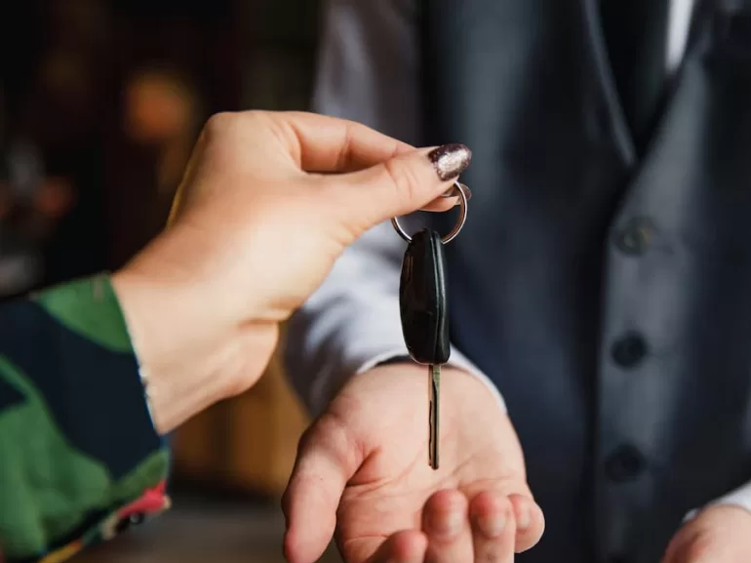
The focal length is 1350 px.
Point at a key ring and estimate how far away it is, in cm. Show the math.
Pixel: (453, 231)
Edges: (402, 236), (467, 208)
Span in the image = sqrt((467 - 402)^2 + (236 - 208)^2) = 71 px
Physical span ≈ 3.2 cm
Distance = focal length * physical span / span in the image = 1350 * 3.2 / 71 = 60.8 cm
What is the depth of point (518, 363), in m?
0.716
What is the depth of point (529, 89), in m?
0.669
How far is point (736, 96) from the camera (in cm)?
66.7
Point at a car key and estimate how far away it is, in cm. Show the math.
Pixel: (427, 313)
Edges: (433, 468), (455, 184)
Span in the image = sqrt((455 - 433)^2 + (468 - 184)^2) = 285 px
Physical span ≈ 11.9 cm
Distance = focal length * physical span / span in the image = 1350 * 11.9 / 285 = 56.4 cm
